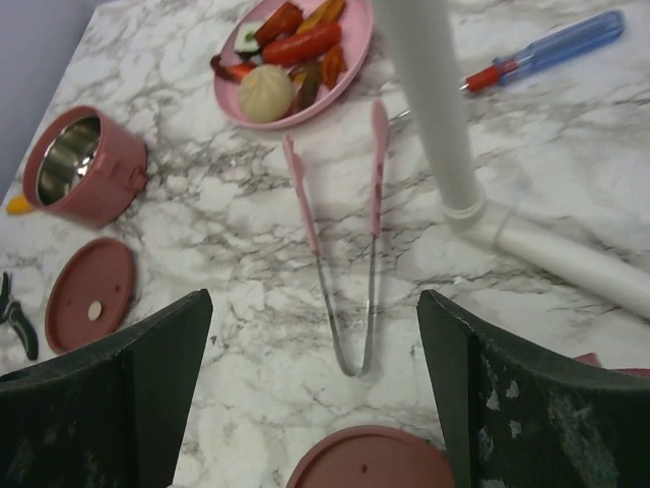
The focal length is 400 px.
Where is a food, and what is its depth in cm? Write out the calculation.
Position in the image: (265, 94)
Edges: (266, 65), (266, 122)
Size in the image = 122 - 65 = 57 px
Physical size: about 5.5 cm
Depth = focal length * physical size / size in the image = 400 * 5.5 / 57 = 38.6 cm
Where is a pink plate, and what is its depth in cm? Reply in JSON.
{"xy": [358, 19], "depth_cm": 42.9}
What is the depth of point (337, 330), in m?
0.339
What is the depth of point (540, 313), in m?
0.280
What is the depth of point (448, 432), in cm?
11.1
